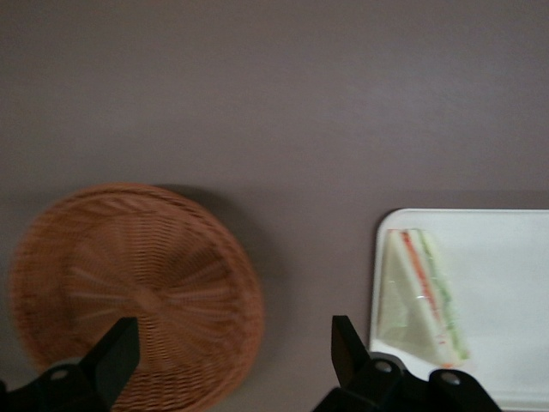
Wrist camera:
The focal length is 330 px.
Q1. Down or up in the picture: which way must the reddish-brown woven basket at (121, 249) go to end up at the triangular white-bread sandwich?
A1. Down

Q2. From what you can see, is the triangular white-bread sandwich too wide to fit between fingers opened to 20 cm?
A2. No

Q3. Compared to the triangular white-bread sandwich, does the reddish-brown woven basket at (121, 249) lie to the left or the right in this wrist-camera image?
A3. Left

